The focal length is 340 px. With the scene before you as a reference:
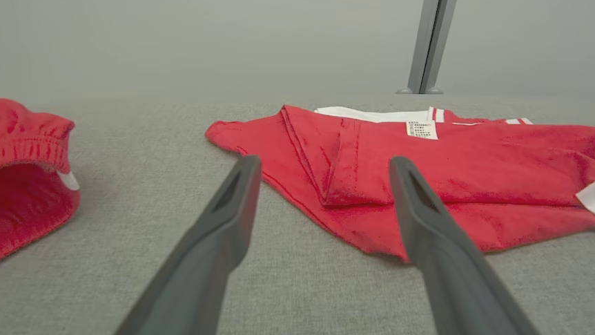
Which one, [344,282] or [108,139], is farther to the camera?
[108,139]

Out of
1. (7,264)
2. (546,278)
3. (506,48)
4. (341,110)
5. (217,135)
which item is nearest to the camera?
(546,278)

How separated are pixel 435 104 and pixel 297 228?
0.231 metres

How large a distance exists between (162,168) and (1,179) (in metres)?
0.100

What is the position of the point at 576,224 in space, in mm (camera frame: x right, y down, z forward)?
(187, 39, 209)

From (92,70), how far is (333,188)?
666 mm

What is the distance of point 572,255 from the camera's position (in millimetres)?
200

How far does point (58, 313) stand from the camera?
195 mm

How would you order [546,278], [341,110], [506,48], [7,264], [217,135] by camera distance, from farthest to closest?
1. [506,48]
2. [341,110]
3. [217,135]
4. [7,264]
5. [546,278]

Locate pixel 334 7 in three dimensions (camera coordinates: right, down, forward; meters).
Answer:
(0.067, -0.295, 0.602)

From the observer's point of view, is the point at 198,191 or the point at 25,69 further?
the point at 25,69

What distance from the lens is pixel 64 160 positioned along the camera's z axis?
21.0cm

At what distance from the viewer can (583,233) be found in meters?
0.213

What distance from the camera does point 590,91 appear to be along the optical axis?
69.0 centimetres

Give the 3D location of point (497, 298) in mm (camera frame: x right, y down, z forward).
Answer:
(37, 24, 61)

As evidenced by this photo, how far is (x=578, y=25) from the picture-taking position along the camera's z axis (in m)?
0.605

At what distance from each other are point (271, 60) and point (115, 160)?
0.430m

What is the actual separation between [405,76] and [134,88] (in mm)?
555

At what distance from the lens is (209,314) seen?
71mm

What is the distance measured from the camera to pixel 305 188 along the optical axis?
0.829 ft

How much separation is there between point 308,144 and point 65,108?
0.931 feet

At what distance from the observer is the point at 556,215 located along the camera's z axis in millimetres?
209

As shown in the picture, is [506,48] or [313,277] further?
[506,48]
